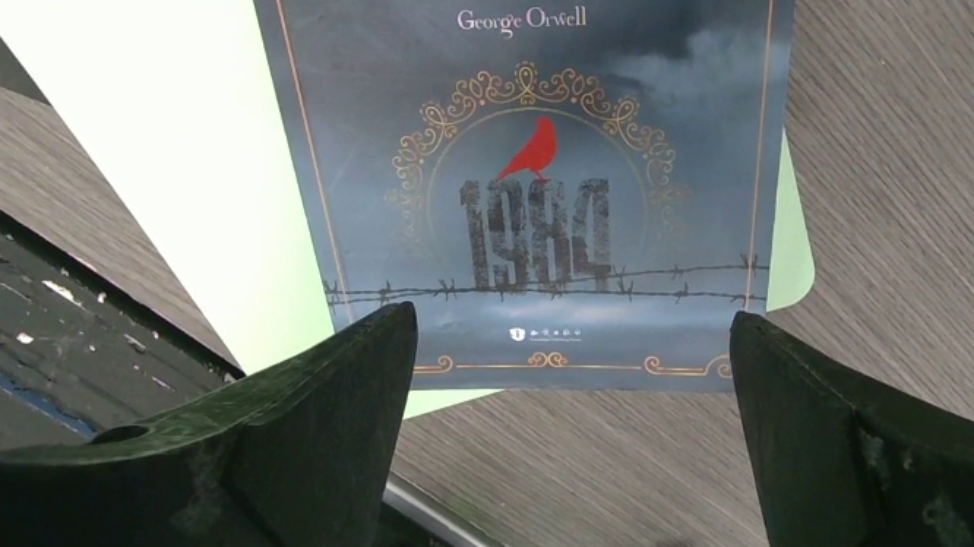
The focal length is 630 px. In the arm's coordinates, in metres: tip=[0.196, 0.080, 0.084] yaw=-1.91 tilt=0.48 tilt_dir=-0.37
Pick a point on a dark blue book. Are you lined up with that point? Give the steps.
Dark blue book: at (528, 46)
Where the gripper would land: (569, 235)
Error right in the image ~ -0.012 m
Error up in the image ~ 0.057 m
Image right, in the arm's axes = (cos(yaw), sin(yaw)) = (cos(-1.91), sin(-1.91)) = (-0.333, -0.943)
Image up, in the arm's axes = (-sin(yaw), cos(yaw)) = (0.943, -0.333)
Move = error right * image right + error up * image up = -0.012 * (-0.333, -0.943) + 0.057 * (0.943, -0.333) = (0.058, -0.008) m
Goal = tip + move = (0.196, 0.080) + (0.058, -0.008) = (0.254, 0.072) m
Length of the move = sqrt(0.058**2 + (-0.008)**2) = 0.059 m
Lined up (within 0.02 m)? 0.059 >= 0.02, so no
